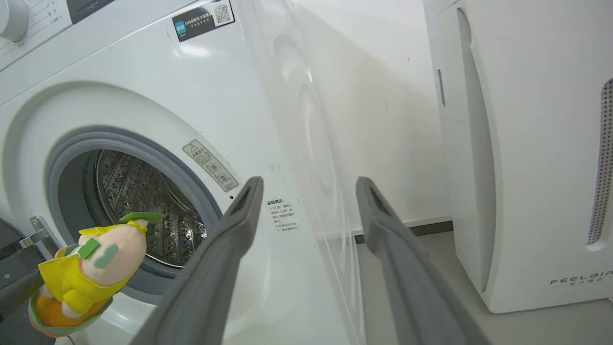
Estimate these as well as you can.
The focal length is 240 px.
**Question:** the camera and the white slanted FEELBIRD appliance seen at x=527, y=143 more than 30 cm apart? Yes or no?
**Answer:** Yes.

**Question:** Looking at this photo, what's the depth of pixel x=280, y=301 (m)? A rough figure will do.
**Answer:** Around 0.36 m.

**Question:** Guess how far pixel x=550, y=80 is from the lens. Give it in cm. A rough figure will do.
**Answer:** Depth: 34 cm.

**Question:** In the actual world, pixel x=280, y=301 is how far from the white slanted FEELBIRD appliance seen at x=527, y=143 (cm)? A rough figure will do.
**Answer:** It's about 47 cm.

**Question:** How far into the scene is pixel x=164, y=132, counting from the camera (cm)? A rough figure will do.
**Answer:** Roughly 31 cm from the viewpoint.

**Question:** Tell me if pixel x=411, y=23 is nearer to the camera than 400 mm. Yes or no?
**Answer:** No.

